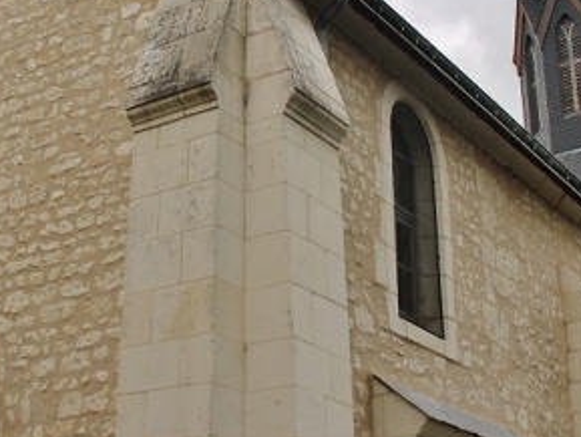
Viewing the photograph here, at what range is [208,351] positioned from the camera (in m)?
6.30

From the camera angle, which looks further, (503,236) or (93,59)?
(503,236)

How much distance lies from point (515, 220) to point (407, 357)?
9.93ft

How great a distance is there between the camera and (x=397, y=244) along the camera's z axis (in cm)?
902

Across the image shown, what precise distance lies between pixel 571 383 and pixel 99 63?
5735 mm

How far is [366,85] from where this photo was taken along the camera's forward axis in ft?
29.2

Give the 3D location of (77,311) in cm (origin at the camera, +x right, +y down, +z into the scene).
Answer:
(-135, 59, 721)

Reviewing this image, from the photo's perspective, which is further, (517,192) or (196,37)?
(517,192)

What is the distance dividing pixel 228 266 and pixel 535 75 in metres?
21.8

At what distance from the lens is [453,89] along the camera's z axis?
31.7ft

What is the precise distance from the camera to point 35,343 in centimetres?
736

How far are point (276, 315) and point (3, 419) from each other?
2087 mm

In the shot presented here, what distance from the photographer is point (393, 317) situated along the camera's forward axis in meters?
8.29

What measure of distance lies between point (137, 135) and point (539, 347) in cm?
509

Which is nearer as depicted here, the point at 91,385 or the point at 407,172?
the point at 91,385

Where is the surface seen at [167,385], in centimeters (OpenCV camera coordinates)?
(-68, 93, 639)

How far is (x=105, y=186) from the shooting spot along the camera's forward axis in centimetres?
743

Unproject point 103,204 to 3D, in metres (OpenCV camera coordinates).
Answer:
(-1.22, -0.09, 7.39)

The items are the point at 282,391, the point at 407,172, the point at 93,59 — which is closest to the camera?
the point at 282,391

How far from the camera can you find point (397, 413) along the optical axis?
7.60 meters

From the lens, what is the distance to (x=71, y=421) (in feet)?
22.9

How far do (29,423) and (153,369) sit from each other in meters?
1.21

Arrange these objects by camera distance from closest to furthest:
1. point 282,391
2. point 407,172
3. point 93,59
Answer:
1. point 282,391
2. point 93,59
3. point 407,172
